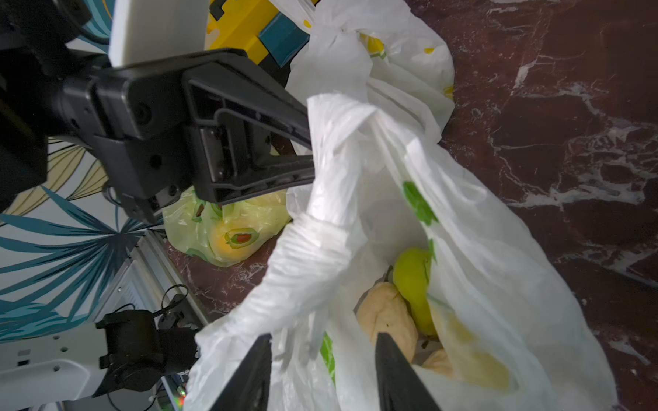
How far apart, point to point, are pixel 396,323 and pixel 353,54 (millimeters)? ~261 millimetres
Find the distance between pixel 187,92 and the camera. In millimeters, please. ~106 millimetres
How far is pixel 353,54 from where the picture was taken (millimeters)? ~250 millimetres
